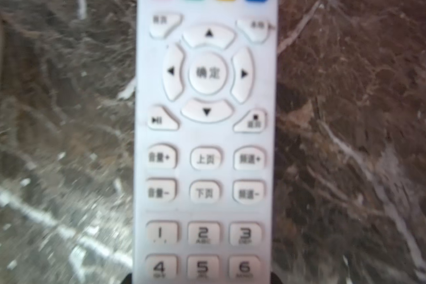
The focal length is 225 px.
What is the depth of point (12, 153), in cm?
15.2
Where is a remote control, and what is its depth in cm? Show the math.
Position in the image: (204, 158)
Edges: (134, 149), (273, 151)
Size in pixels = sqrt((273 - 134)^2 + (151 - 149)^2) = 139 px
Physical size: about 4.7 cm
Depth = focal length * physical size / size in pixels = 225 * 4.7 / 139 = 7.6 cm
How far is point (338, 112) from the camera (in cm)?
12.8
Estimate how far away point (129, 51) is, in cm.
14.2
